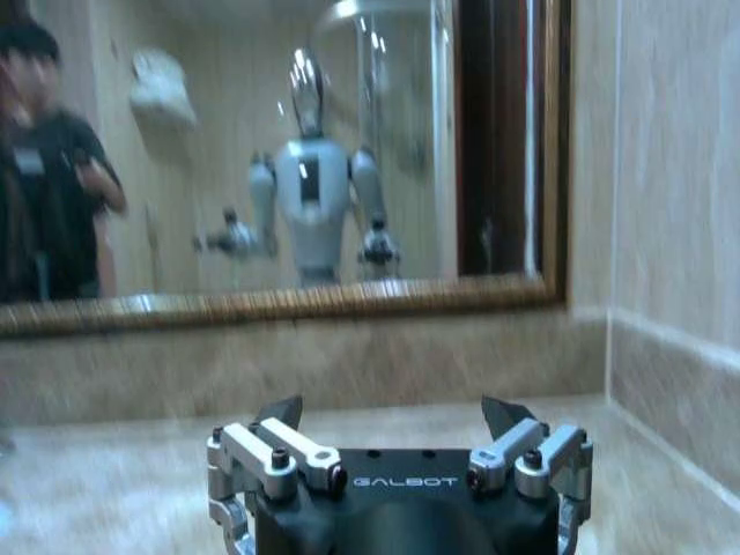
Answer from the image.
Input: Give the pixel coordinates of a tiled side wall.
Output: x=671, y=208
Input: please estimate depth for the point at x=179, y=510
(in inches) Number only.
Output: 18.5
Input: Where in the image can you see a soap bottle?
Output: not found
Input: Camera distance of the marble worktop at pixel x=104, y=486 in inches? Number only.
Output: 20.9
